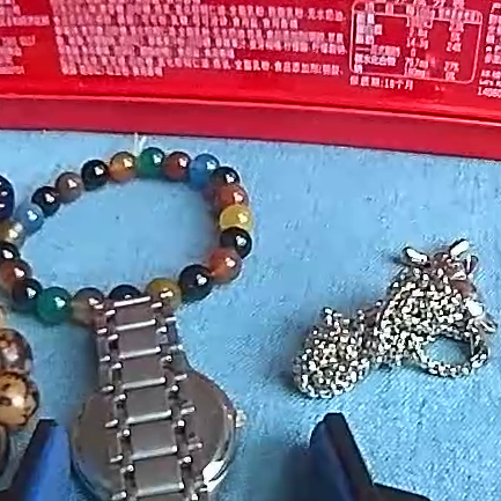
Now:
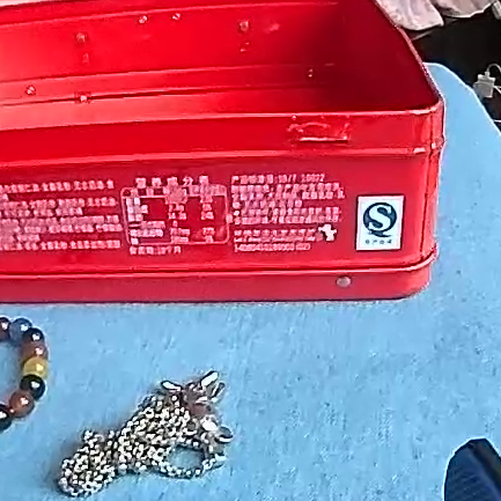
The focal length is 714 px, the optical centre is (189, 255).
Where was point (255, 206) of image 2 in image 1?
out of view
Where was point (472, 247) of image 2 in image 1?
out of view
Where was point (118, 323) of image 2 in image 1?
[326, 169]
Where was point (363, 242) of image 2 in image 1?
out of view
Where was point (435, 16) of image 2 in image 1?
out of view
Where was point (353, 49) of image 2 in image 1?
out of view
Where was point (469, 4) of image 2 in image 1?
out of view
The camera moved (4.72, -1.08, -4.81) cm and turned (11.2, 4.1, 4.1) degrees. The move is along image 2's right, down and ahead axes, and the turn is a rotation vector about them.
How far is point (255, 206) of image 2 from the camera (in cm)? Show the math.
Match in image 1: out of view, so can't triangulate
Estimated depth ≈ 22.6 cm
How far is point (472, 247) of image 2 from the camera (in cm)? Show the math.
Match in image 1: out of view, so can't triangulate
Estimated depth ≈ 26.5 cm
